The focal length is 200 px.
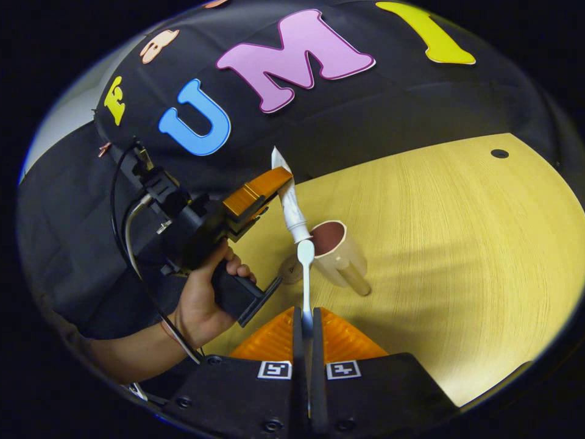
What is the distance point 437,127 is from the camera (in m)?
0.382

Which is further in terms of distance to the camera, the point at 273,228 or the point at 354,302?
the point at 273,228

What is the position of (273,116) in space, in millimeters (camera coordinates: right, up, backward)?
(-62, 351, -523)

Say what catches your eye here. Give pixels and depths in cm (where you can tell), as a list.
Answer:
- wooden desktop (462,244): 21.4 cm
- toothpaste tube (290,207)
- cream cup (341,253): 25.7 cm
- white toothbrush (305,275)

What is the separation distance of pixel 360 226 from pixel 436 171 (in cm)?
25.1

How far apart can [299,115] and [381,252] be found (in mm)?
466

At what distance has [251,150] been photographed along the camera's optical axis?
0.658 metres

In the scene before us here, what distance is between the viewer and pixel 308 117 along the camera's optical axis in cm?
50.0

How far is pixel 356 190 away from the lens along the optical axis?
51.4 cm

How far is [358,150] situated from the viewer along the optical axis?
0.558m

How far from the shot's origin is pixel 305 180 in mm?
736

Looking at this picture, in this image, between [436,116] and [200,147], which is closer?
[436,116]

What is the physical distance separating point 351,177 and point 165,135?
0.784 meters

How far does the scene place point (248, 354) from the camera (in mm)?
78

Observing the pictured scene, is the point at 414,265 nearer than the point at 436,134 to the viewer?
Yes

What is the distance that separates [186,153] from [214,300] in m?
0.780

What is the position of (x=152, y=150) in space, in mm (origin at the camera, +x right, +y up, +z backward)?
(-702, 389, -741)

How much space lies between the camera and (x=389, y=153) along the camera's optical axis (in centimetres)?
52.8
